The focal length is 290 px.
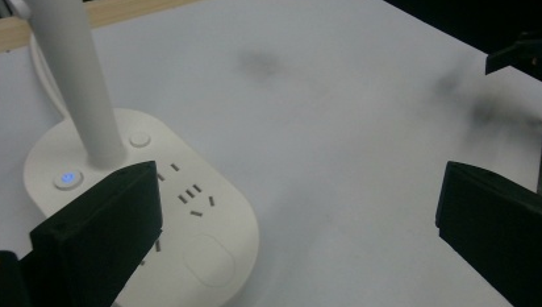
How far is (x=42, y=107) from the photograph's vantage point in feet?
0.818

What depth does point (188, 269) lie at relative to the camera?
0.554 feet

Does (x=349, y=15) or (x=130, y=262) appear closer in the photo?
(x=130, y=262)

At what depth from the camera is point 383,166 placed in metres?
0.296

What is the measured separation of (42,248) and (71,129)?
0.190 m

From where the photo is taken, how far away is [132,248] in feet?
0.240

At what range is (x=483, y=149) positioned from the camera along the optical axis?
0.350 meters

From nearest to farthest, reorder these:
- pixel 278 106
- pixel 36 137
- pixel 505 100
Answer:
pixel 36 137
pixel 278 106
pixel 505 100

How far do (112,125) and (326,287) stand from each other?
0.184m

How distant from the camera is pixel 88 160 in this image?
0.195m

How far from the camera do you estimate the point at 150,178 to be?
3.16 inches

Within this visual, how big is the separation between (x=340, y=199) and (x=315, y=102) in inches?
5.03

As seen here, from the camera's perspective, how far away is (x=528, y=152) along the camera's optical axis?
367 mm

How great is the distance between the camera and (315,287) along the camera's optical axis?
208 mm

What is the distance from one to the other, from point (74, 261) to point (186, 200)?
141 millimetres

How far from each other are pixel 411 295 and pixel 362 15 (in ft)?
1.538

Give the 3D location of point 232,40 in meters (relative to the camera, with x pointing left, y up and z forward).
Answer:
(0.051, 0.150, 0.376)

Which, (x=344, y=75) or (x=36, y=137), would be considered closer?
(x=36, y=137)

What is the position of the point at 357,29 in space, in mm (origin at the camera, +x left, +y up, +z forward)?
(-145, 208, 474)

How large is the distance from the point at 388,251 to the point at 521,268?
189 millimetres

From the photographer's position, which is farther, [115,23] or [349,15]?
[349,15]

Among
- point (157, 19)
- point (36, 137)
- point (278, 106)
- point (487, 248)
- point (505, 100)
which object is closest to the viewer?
point (487, 248)

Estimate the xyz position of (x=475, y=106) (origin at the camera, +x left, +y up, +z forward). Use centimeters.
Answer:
(-29.7, 6.9, 40.9)
